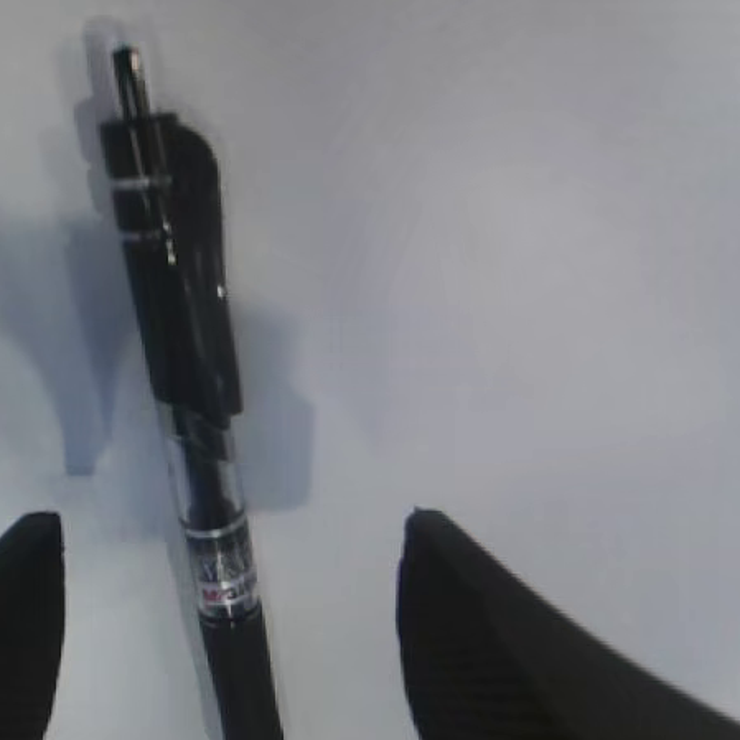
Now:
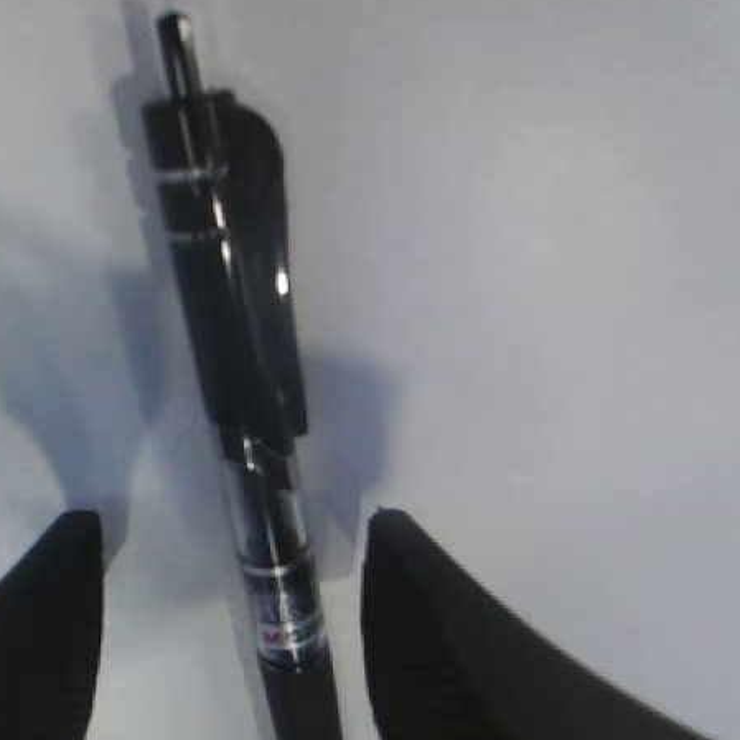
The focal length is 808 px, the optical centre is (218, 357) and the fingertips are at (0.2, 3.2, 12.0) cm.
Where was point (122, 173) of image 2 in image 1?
[82, 182]
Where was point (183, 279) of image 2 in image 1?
[134, 275]
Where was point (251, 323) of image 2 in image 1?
[192, 315]
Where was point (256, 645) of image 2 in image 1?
[195, 602]
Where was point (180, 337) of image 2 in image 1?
[132, 327]
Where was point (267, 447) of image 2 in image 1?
[206, 421]
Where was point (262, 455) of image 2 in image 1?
[202, 429]
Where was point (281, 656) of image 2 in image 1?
[217, 613]
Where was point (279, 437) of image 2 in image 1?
[217, 415]
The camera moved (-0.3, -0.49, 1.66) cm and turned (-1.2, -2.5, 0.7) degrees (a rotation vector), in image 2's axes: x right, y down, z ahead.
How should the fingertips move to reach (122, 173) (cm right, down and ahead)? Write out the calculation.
Match in image 1: (82, 182)
Lens distortion: small
Without the rotation = (82, 182) rotated by (1.2, 2.5, -0.7) degrees = (115, 167)
Disparity in x = 115 - 122 = -7 px, too small to triangulate
Depth by eye ≈ 10.5 cm
Right of the camera = (x - centre x) · depth / focal length = (122 - 218) · 10.5 / 808 = -1.2 cm
Down from the camera = (y - centre y) · depth / focal length = (173 - 357) · 10.5 / 808 = -2.4 cm
From the fingertips = (right, down, depth) - fingertips = (-1.2, -2.4, 10.5) - (0.2, 3.2, 12.0) = (-1.4, -5.6, -1.5) cm
Would closing now pinch that exact spot? no
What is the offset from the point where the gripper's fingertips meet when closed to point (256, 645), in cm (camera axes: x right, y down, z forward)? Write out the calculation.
Match in image 1: (195, 602)
Lens distortion: small
Without the rotation = (195, 602) rotated by (1.2, 2.5, -0.7) degrees = (233, 584)
Disparity in y = 584 - 645 = -61 px
Pixels from centre = 584 - 357 = 227 px
Depth = (focal length · move down - pixels from centre · move ahead) / disparity = (808 · (-0.49) - 227 · 1.66) / (-61) = (-395.92 - 376.82) / (-61) = -772.74 / (-61) = 12.7 cm
Right of the camera = (x - centre x) · depth / focal length = (256 - 218) · 12.7 / 808 = 0.6 cm
Down from the camera = (y - centre y) · depth / focal length = (645 - 357) · 12.7 / 808 = 4.5 cm
From the fingertips = (right, down, depth) - fingertips = (0.6, 4.5, 12.7) - (0.2, 3.2, 12.0) = (0.4, 1.3, 0.7) cm
Would closing now pinch that exact spot? maybe
